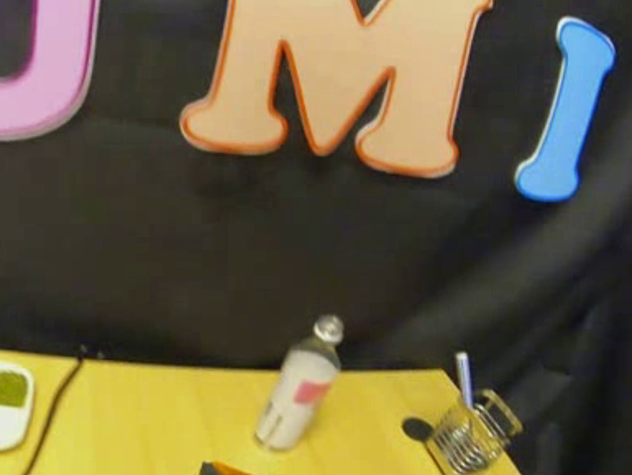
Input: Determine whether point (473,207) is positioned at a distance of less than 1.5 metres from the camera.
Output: Yes
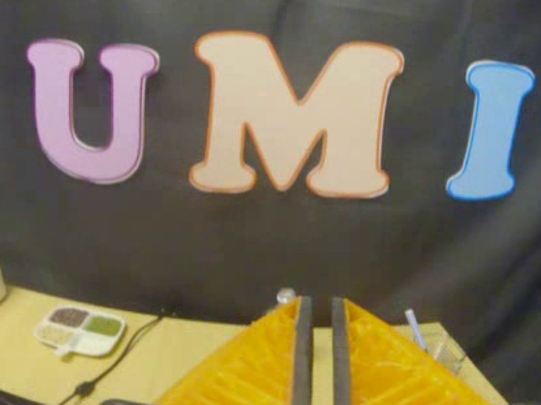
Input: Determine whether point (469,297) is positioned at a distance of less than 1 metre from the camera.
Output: Yes
